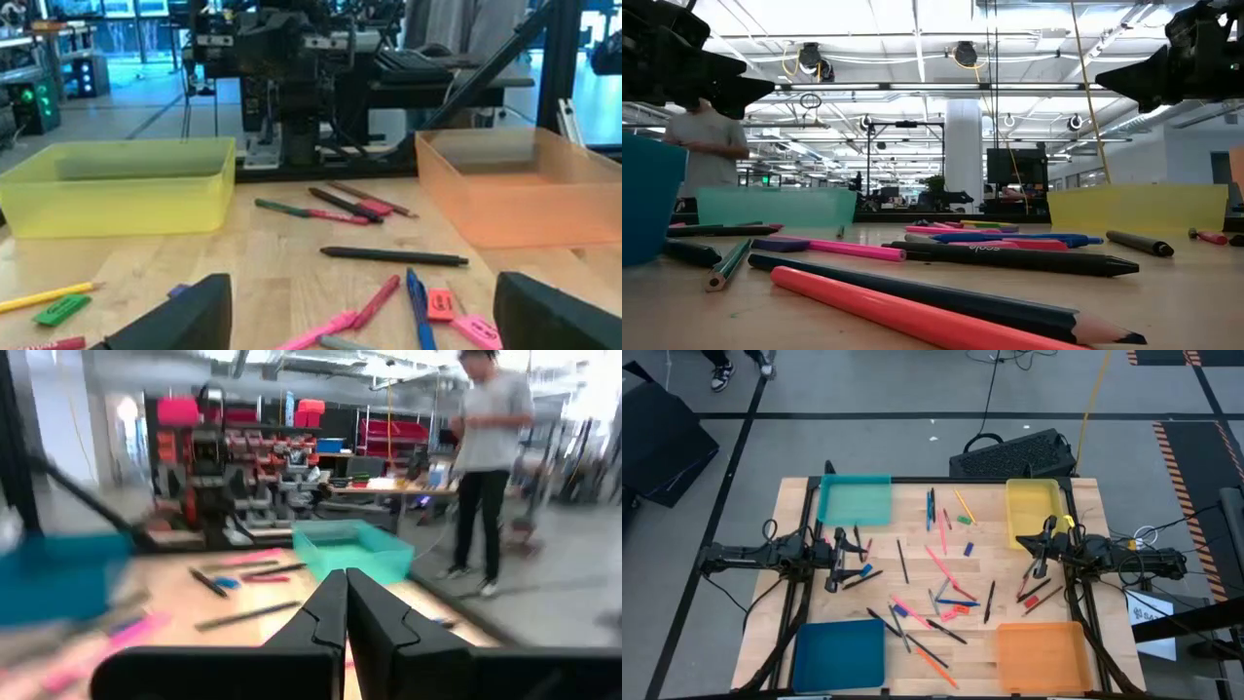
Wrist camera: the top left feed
The TCP, moving up or down in the tool frame to center on the green eraser seen at column 66, row 306, needs to go 17.6 cm down.
From the hand's current position, the green eraser seen at column 66, row 306 is to the left.
The gripper's remaining advance to be level with the green eraser seen at column 66, row 306 is 29.5 cm.
